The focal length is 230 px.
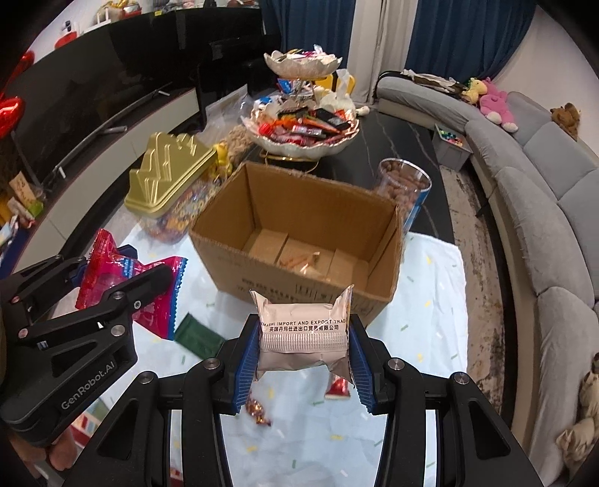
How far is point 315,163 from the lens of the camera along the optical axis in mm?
584

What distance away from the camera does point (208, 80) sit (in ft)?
4.484

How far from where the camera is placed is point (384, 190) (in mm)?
355

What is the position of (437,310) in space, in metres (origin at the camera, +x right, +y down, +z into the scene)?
(0.245, 0.116, 0.343)

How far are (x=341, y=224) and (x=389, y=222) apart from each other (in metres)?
0.075

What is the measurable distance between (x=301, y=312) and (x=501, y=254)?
1391 millimetres

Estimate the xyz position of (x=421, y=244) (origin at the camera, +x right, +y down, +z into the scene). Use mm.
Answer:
(249, 0, 426)

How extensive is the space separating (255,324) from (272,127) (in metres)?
0.502

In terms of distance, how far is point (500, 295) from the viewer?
77.6 cm

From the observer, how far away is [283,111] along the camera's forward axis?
0.563m

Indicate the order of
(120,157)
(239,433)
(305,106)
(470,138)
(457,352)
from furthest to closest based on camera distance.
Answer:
(470,138) > (120,157) > (305,106) > (457,352) > (239,433)

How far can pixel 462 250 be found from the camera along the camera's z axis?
926mm

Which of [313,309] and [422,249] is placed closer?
[313,309]

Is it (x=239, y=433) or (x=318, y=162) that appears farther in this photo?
(x=318, y=162)

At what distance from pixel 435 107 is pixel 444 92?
35.3 cm

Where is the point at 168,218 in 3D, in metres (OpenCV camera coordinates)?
(-0.245, -0.050, 0.379)

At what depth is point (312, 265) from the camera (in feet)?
1.172

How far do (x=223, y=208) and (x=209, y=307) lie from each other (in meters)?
0.161

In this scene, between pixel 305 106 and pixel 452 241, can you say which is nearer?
pixel 452 241

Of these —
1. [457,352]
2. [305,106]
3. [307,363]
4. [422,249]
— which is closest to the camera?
[307,363]

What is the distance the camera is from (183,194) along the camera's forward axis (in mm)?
392

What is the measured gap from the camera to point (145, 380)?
5.9cm

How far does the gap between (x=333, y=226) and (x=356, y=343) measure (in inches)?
11.11
